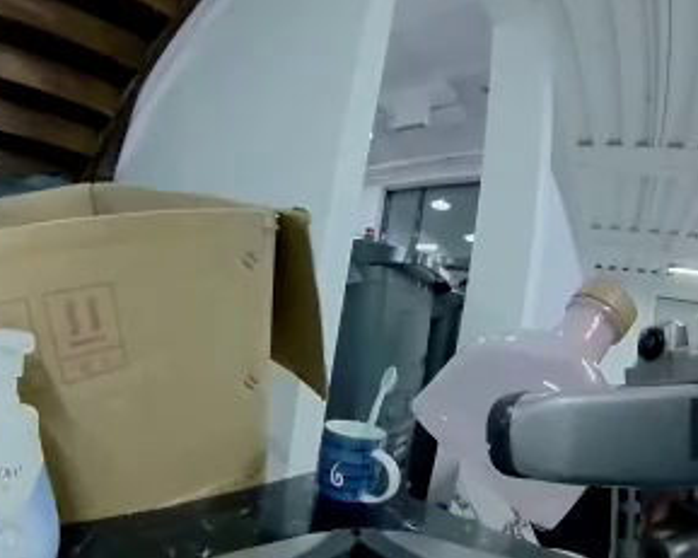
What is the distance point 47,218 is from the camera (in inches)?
22.50

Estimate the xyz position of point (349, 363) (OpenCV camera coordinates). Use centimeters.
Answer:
(0.0, 23.4, 98.6)

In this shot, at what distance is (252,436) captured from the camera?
1.192ft

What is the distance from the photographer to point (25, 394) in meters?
0.201

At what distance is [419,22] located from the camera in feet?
8.159

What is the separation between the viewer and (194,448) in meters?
0.312

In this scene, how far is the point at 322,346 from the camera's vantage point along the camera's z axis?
0.421 metres

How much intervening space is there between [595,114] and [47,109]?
3.504 metres

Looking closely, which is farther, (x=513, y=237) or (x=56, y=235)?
(x=513, y=237)

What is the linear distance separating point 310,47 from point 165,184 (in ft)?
2.689

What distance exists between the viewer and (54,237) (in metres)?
0.210

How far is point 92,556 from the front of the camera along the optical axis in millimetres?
194

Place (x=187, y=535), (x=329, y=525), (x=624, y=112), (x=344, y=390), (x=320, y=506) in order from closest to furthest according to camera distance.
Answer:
(x=187, y=535), (x=329, y=525), (x=320, y=506), (x=344, y=390), (x=624, y=112)

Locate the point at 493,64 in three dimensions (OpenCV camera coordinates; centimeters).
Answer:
(67.4, -104.3, 159.6)

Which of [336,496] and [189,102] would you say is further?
[189,102]

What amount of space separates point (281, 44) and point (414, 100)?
2703 mm

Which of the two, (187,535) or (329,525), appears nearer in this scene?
(187,535)

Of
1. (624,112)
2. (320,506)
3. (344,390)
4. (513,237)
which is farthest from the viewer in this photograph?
(624,112)

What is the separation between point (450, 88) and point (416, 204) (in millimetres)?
1865

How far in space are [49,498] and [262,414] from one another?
223 mm

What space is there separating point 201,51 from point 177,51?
1.300 ft

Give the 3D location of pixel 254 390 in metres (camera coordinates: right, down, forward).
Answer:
(-0.097, 0.112, 0.353)

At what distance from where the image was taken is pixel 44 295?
20.9 cm
